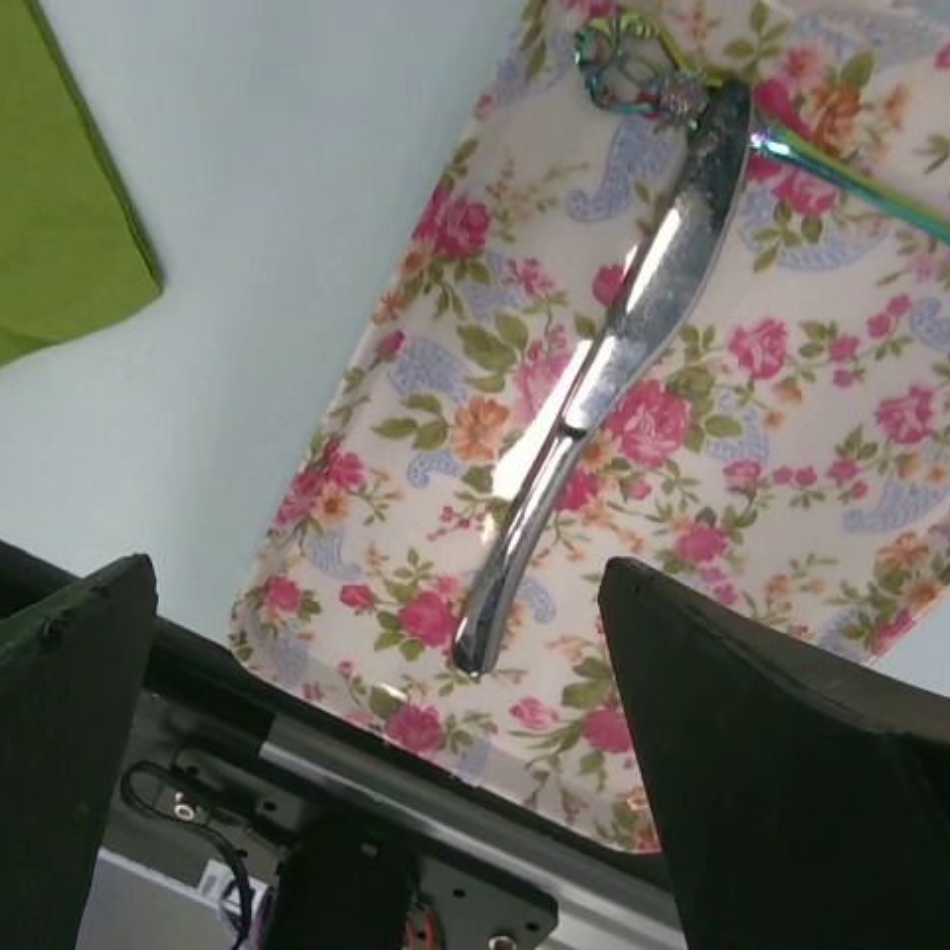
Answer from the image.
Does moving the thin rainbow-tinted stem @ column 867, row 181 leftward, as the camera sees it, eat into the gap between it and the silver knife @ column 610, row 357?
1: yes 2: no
1

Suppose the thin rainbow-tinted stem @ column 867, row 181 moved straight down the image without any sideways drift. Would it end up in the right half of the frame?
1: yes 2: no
1

